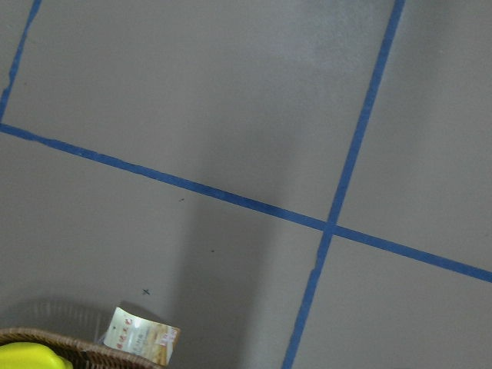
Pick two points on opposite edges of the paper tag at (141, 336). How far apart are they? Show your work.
Real size: about 7.1 cm
Endpoints: (110, 325), (173, 348)
Size in pixels = sqrt((173 - 110)^2 + (348 - 325)^2) = 67 px
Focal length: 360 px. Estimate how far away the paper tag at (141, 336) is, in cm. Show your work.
Depth = focal length * real size / size in pixels = 360 * 7.1 / 67 = 38.1 cm
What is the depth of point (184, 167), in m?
0.386
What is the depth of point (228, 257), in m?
0.376
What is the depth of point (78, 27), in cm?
40.9
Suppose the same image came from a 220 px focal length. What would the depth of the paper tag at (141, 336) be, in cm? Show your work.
Depth = focal length * real size / size in pixels = 220 * 7.1 / 67 = 23.3 cm
